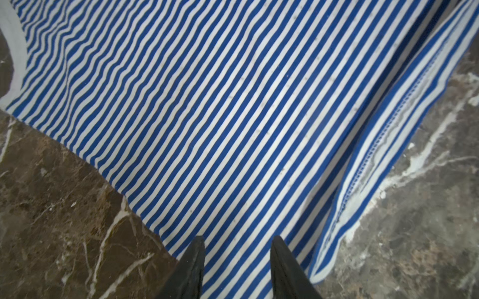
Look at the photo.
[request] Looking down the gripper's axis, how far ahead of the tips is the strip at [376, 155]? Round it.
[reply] 2 inches.
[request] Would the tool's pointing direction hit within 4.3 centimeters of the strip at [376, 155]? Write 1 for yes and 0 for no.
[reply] 0
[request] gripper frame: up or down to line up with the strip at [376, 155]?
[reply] Up.
